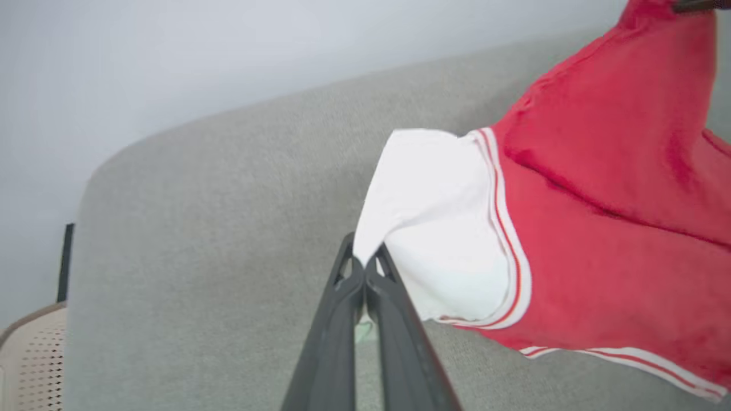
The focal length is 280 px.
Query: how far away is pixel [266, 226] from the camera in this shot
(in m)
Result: 0.286 m
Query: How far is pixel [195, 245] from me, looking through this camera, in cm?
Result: 28.5 cm
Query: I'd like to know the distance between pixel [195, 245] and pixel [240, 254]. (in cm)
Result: 5.2 cm
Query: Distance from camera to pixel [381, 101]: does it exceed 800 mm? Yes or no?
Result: no
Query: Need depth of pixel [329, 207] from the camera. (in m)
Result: 0.289 m
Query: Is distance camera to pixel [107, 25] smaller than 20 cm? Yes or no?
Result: no
